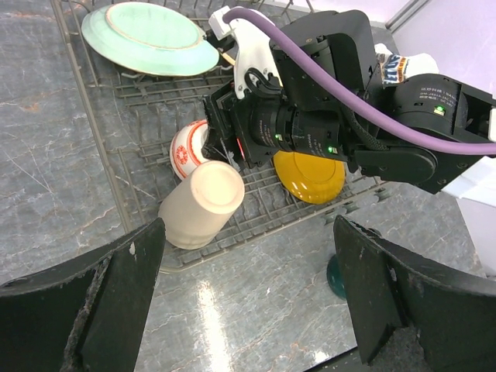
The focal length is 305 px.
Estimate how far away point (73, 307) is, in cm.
7.4
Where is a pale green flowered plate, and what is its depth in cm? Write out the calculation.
Pixel: (148, 39)
Endpoints: (81, 23), (218, 54)
Apparent span = √((218 − 81)² + (54 − 23)²) = 140 px
Real span ≈ 19.7 cm
Depth = focal length × real span / apparent span = 305 × 19.7 / 140 = 42.9 cm
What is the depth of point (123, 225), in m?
0.40
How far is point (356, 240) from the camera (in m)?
0.12
